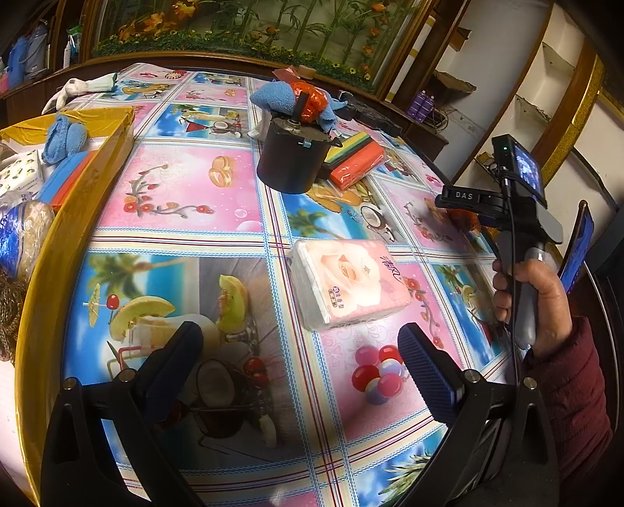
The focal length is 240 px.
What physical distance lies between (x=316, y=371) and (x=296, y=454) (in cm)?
4.9

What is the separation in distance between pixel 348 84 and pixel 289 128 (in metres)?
1.362

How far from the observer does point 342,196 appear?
0.808ft

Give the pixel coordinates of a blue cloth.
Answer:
(64, 137)

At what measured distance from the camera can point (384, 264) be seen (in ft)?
0.526

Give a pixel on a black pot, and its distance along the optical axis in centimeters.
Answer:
[291,160], 19.0 centimeters

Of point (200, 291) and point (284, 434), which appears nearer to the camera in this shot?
point (284, 434)

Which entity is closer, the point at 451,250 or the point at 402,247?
the point at 402,247

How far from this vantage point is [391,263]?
0.540ft

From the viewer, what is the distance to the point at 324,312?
12.2 cm

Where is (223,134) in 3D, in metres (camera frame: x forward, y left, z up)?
(0.252, 0.092, 0.145)

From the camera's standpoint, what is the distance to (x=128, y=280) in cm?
11.5

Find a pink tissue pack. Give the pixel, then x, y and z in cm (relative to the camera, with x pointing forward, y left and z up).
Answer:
(351, 283), at (13.8, -3.0, -1.6)

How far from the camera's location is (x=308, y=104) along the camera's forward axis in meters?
0.176

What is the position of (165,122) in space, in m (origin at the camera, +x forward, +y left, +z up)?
(0.237, 0.171, 0.171)

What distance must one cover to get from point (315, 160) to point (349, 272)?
108 mm

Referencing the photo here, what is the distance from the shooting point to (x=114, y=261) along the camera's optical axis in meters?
0.117

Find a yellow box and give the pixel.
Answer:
(59, 234)

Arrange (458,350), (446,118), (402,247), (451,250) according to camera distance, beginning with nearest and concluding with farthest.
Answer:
(458,350) < (402,247) < (451,250) < (446,118)

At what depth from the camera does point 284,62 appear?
991mm

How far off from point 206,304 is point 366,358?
0.103 m
